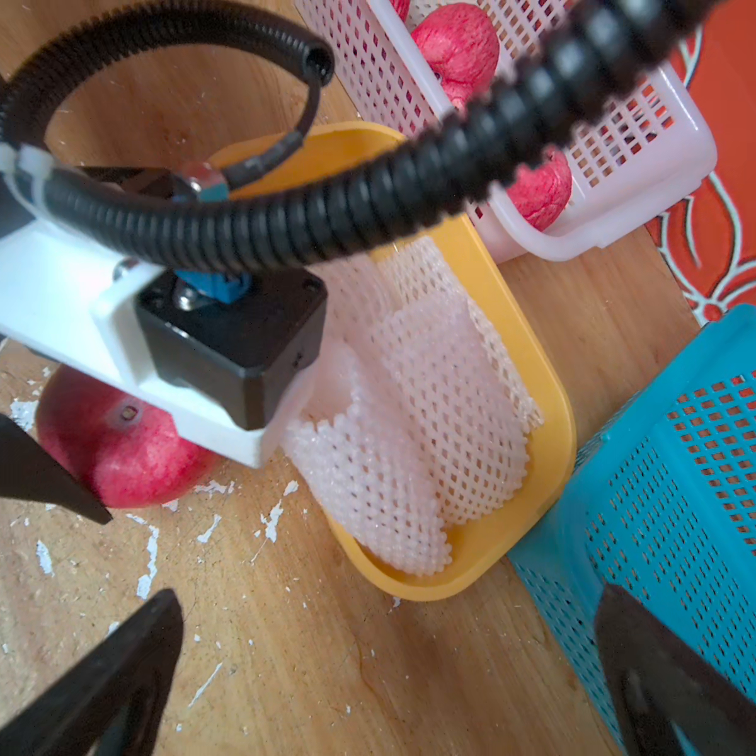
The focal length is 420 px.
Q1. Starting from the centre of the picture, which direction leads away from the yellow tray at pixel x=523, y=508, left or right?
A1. Left

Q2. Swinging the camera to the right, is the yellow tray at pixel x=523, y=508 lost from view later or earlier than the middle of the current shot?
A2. Later

